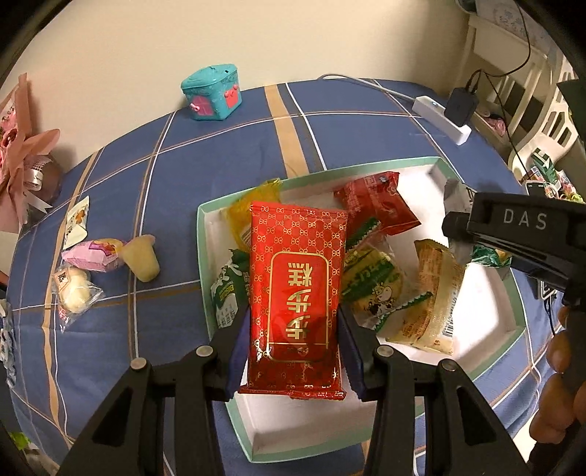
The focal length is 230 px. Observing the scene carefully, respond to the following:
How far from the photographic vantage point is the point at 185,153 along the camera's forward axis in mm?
278

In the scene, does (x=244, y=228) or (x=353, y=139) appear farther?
(x=353, y=139)

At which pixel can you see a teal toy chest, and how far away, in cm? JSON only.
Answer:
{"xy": [212, 92], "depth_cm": 25.9}

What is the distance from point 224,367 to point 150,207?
0.826 ft

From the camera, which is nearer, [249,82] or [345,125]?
[345,125]

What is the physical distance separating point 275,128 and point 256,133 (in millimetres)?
28

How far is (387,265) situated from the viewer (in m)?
0.153

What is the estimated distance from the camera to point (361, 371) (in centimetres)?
6.8

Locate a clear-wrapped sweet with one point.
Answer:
(75, 289)

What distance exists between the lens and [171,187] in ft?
0.827

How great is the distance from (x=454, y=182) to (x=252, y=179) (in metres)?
0.204

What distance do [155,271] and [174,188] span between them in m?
0.116

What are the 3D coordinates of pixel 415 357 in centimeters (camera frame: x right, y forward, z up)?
(10.6, 15.7, -9.1)

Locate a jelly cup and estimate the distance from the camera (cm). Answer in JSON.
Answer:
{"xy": [143, 258], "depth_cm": 18.5}

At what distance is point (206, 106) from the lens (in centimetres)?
28.7

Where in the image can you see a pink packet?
(92, 255)

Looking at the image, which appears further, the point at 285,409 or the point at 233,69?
the point at 233,69

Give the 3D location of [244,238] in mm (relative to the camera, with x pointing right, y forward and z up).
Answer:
(-37, 172, 10)

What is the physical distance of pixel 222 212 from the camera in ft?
0.687

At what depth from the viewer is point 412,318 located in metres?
0.148

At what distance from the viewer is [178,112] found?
349mm
